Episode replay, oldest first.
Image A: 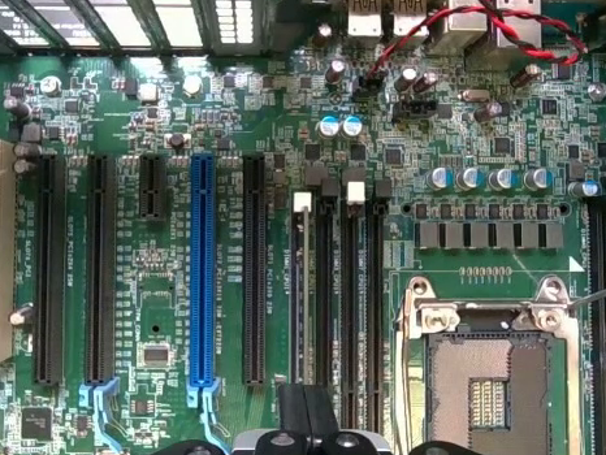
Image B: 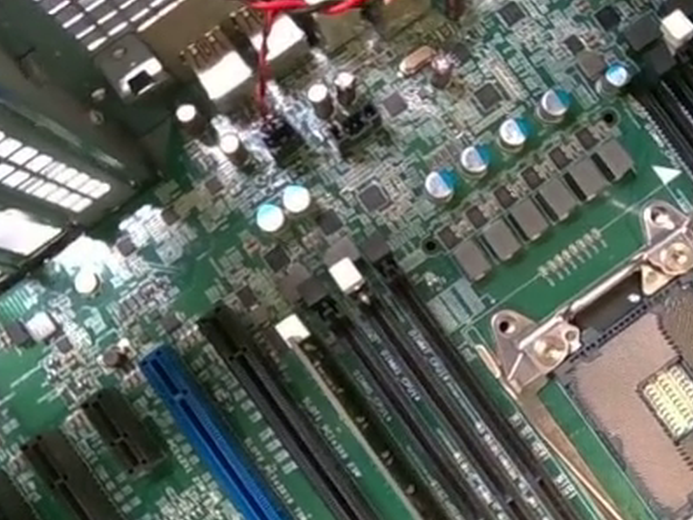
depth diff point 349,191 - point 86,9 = 2 inches
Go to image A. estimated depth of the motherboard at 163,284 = 8 inches
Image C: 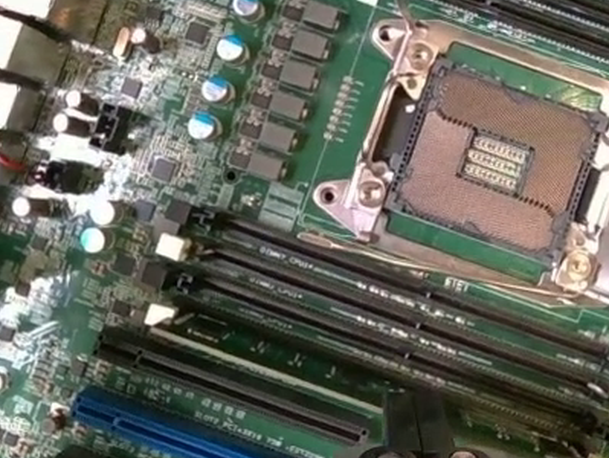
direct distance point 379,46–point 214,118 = 2 inches
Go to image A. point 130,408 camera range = 8 inches
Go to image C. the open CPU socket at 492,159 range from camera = 7 inches
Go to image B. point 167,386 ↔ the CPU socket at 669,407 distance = 6 inches
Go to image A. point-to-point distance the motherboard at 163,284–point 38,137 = 3 inches
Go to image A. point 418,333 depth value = 8 inches
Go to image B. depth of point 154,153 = 8 inches
